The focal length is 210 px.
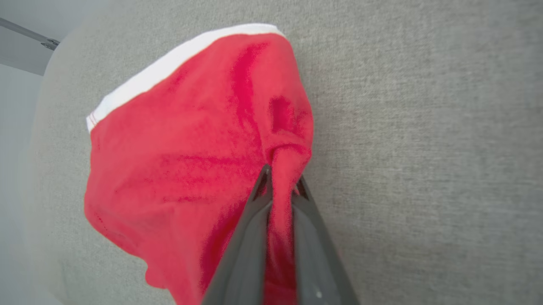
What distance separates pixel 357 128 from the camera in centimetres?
11.5

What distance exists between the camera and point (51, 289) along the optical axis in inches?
11.17

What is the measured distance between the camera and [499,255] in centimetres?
8.5

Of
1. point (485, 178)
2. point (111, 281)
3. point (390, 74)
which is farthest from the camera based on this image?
point (111, 281)

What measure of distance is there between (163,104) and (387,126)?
5.97 inches

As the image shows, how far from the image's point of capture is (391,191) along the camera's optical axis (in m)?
0.105

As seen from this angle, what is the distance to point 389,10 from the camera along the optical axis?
4.55 inches

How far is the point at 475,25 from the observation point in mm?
98

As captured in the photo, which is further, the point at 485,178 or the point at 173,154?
the point at 173,154

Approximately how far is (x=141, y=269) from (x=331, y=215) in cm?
17.7

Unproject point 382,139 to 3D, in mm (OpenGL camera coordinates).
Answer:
(58, 7, -109)

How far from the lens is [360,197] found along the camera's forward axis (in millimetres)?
111

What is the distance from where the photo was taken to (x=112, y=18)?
0.914 feet

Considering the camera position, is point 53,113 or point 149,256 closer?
point 149,256

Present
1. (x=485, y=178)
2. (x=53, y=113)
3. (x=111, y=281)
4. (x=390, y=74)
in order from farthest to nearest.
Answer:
1. (x=53, y=113)
2. (x=111, y=281)
3. (x=390, y=74)
4. (x=485, y=178)

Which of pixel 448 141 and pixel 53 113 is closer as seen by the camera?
pixel 448 141

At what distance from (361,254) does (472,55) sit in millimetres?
114

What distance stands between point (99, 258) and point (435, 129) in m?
0.314

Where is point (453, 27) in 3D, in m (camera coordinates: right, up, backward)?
(0.093, 0.064, -0.102)

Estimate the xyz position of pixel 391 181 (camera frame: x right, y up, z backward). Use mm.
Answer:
(61, -15, -105)

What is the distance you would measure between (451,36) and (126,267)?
0.978 feet

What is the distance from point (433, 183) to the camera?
0.098m

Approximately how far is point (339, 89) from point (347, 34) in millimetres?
35
